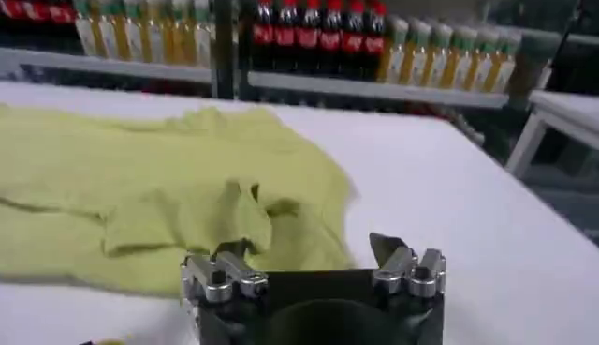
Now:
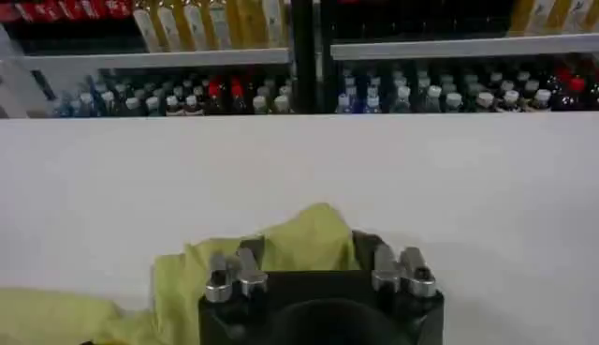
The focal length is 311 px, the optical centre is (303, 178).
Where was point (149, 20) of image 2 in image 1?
[90, 29]
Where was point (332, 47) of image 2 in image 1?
[249, 74]
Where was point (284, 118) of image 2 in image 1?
[192, 100]
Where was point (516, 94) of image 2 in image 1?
hidden
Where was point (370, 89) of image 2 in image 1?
hidden
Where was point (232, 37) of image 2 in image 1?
[165, 55]
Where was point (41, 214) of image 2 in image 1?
out of view
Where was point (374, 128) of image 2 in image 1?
[251, 110]
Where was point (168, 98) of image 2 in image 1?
hidden
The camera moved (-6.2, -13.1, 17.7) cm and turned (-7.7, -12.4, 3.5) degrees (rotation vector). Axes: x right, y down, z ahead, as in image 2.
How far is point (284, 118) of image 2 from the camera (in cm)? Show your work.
In image 1: (192, 100)
Lens distortion: small
With the camera's turn undone = (192, 100) rotated by (7.7, 12.4, -3.5) degrees = (255, 64)
Disparity in y = 64 − 118 = -54 px
Pixels from centre = 64 − 178 = -114 px
Depth = (focal length × move down − pixels from centre × move ahead) ÷ disparity = (311 × (-13.1) − (-114) × 17.7) ÷ (-54) = (-4074.1 − (-2017.8)) ÷ (-54) = -2056.3 ÷ (-54) = 38.1 cm
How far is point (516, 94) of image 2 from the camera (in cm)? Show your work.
In image 1: hidden, so can't triangulate
Depth by eye ≈ 80.8 cm
